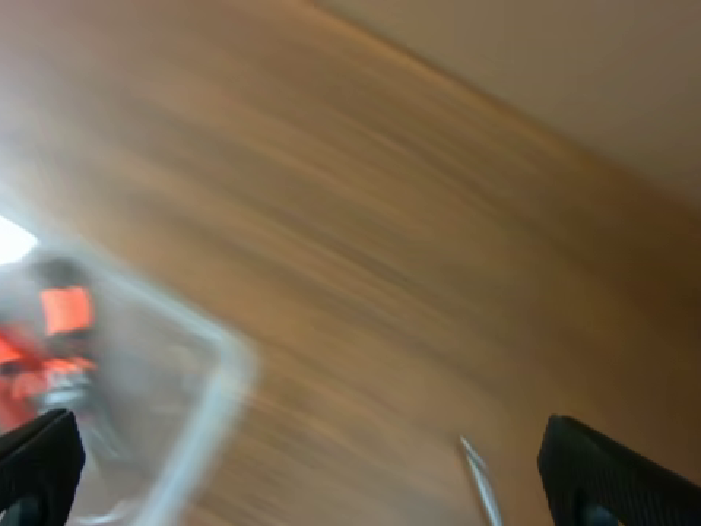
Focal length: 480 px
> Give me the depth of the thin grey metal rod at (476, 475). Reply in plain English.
The z-distance from the camera to the thin grey metal rod at (476, 475) is 40.8 centimetres.
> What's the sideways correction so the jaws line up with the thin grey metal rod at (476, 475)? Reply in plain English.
The left/right displacement of the thin grey metal rod at (476, 475) relative to the tool tip is 14.3 centimetres to the right.
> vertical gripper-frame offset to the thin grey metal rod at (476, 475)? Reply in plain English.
The gripper's vertical error to the thin grey metal rod at (476, 475), expressed in its own frame, is 26.7 centimetres down.
